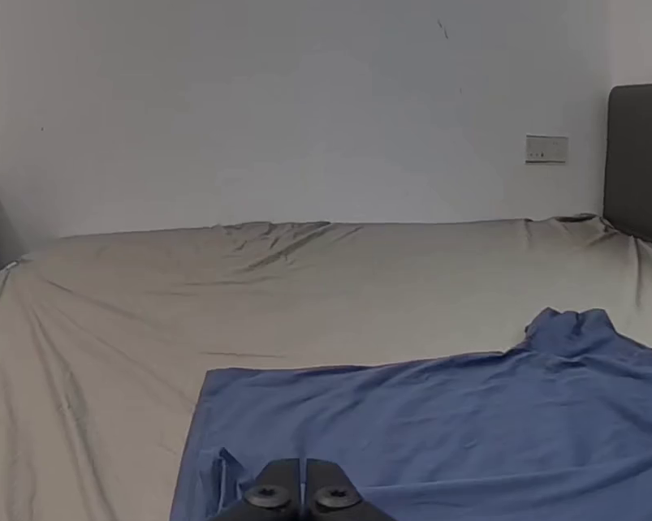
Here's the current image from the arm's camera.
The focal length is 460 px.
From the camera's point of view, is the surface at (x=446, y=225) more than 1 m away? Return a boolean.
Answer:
true
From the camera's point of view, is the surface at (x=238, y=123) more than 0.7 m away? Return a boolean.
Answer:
true
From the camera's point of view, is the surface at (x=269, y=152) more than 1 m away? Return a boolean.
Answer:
true
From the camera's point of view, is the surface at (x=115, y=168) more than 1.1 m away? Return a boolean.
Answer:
true
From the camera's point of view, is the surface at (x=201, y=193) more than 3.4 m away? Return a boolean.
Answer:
false
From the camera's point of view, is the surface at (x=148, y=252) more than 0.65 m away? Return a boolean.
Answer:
true
